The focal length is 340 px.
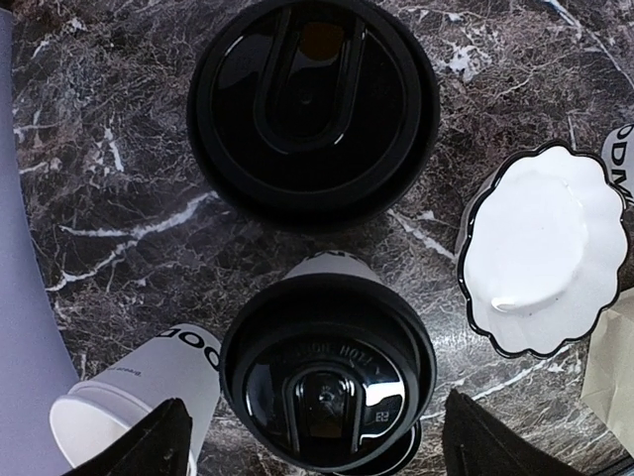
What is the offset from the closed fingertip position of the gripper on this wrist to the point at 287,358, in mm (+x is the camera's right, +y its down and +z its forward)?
(-10, -13, 20)

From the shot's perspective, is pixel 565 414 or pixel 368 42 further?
pixel 565 414

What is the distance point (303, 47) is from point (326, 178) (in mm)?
42

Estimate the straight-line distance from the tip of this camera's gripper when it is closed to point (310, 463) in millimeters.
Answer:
44

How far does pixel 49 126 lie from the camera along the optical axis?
23.2 cm

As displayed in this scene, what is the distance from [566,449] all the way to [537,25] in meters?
0.412

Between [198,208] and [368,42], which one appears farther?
[198,208]

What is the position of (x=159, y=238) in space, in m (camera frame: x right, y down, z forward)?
(-0.112, -0.001, 0.240)

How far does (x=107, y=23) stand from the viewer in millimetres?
210

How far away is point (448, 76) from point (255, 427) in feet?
0.760

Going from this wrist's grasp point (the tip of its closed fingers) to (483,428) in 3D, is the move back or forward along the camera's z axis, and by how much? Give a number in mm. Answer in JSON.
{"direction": "back", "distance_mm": 25}

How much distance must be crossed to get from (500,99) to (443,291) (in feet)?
0.467

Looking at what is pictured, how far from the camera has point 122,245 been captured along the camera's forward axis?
0.245 meters

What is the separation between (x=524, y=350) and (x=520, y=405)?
0.340 feet

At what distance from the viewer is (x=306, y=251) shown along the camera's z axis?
23.1 centimetres

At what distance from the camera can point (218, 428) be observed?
0.271 metres

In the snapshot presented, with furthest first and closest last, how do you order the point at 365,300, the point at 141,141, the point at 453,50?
the point at 141,141 > the point at 453,50 > the point at 365,300

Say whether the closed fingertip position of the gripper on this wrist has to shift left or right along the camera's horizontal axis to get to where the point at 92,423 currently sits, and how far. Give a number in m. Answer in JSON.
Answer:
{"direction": "left", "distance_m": 0.109}

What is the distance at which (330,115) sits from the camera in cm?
9.8

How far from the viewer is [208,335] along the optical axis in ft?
0.799

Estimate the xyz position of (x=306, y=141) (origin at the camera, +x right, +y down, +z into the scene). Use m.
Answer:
(-0.001, -0.030, 0.101)

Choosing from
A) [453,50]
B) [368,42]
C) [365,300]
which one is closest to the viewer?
[368,42]

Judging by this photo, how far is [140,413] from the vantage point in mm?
136

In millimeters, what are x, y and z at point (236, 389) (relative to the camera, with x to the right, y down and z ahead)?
(-28, 57, 119)

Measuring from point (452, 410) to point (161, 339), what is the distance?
0.633 ft

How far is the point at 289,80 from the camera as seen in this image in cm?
9.7
